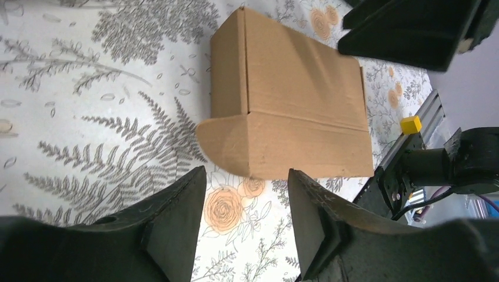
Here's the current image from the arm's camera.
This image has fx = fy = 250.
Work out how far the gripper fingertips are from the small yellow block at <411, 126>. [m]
0.440 meters
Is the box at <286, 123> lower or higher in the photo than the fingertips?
higher
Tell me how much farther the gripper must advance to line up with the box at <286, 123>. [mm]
65 millimeters
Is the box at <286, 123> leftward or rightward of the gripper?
right
